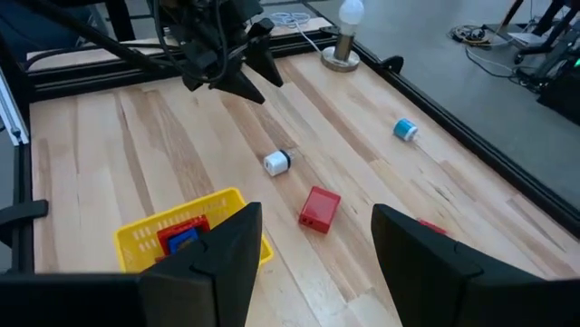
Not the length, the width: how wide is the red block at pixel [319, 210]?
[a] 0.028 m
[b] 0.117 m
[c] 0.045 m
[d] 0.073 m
[c]
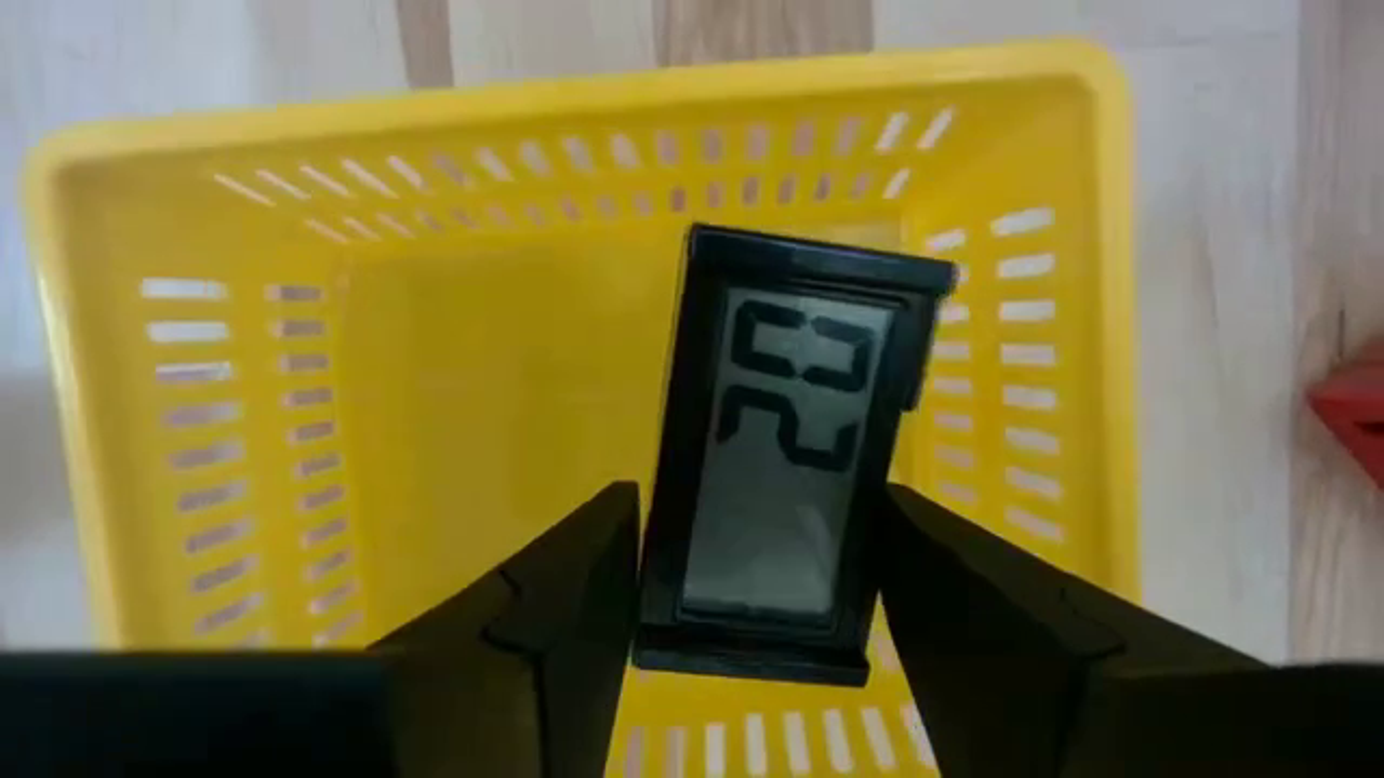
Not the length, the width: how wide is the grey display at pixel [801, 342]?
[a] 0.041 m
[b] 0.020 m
[b]
